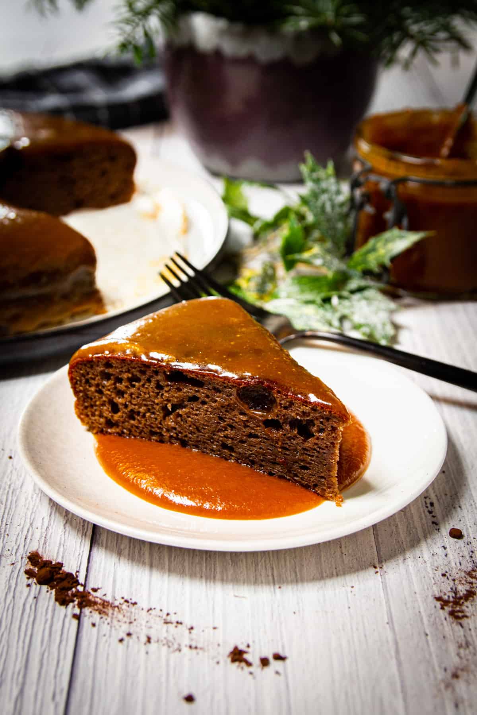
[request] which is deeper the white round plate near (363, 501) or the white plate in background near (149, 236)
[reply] The white plate in background
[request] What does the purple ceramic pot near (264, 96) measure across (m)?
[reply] 0.127 m
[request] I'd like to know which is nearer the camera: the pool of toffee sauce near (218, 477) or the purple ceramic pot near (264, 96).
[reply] The pool of toffee sauce
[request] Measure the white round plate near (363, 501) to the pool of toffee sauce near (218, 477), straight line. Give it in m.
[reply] 0.059 m
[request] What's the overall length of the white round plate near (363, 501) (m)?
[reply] 0.161 m
